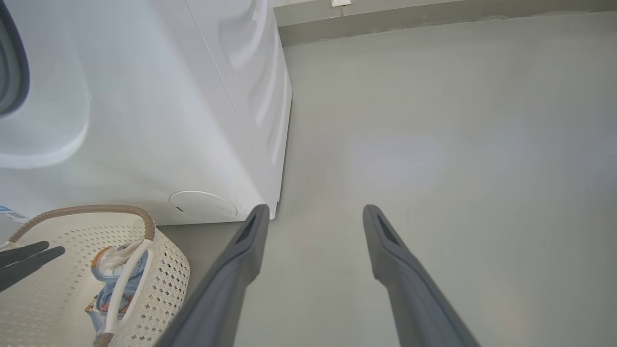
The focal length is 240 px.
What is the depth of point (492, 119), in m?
0.52
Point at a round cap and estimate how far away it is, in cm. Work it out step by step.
Location: (202, 206)
Edges: (169, 199), (237, 213)
Size in pixels = √((237 - 169)² + (213 - 199)²) = 69 px
True size ≈ 10.8 cm
Depth = focal length × true size / size in pixels = 240 × 10.8 / 69 = 37.6 cm
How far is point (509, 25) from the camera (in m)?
0.76
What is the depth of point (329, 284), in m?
0.36
